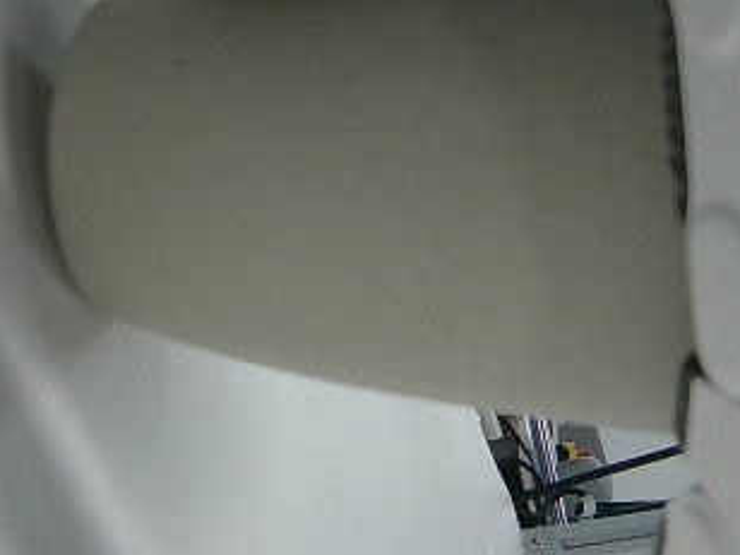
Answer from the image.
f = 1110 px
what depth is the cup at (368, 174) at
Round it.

Around 12cm.

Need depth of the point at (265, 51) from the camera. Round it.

It's roughly 13cm from the lens.

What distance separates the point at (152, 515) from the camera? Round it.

18cm from the camera.

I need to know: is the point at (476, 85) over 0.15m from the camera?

No

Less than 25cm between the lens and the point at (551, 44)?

Yes

